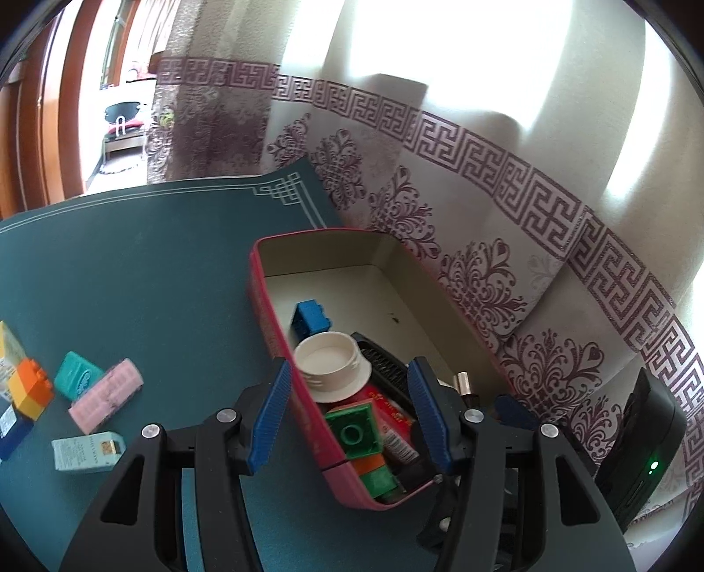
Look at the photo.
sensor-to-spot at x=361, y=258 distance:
33.7 centimeters
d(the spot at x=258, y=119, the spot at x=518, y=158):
39.7 centimeters
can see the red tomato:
N
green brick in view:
Y
